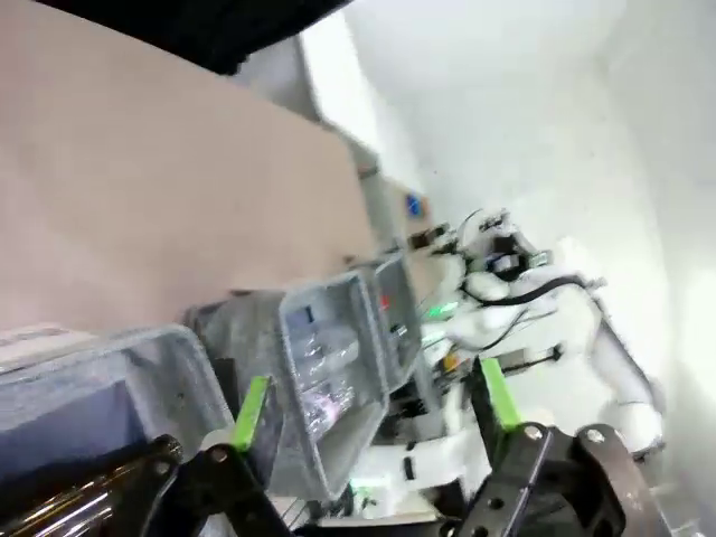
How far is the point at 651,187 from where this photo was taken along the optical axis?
273.6 centimetres

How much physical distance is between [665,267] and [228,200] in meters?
3.682

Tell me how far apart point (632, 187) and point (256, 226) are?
3.627 meters

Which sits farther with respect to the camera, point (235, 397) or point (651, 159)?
point (651, 159)

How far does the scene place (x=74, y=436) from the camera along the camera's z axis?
23.1cm

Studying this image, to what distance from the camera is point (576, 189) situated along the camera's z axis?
3214 millimetres

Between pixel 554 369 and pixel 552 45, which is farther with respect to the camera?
pixel 554 369

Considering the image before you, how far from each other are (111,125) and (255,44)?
0.384m

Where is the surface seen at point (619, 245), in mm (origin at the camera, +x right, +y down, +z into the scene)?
(2346, -261, 3120)

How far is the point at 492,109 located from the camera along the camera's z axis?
3375 mm

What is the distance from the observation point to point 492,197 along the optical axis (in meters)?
3.510

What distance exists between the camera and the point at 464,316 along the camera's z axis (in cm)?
205.0

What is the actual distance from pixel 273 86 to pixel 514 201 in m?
2.941

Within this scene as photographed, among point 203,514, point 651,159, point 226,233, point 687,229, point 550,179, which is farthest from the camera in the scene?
point 550,179

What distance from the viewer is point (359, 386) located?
0.632 metres

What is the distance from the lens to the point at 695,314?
240.7 cm

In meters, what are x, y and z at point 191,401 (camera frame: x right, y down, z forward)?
(-0.139, 0.106, 0.310)

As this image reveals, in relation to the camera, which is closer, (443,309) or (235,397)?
(235,397)

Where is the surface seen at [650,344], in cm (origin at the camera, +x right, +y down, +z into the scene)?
(274.9, 65.2, 308.3)

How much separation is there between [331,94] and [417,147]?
8.942 feet

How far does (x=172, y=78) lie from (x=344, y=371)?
47.4cm

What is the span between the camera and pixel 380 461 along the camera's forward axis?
34.47 inches

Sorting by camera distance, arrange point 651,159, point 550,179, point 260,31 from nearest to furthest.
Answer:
1. point 260,31
2. point 651,159
3. point 550,179
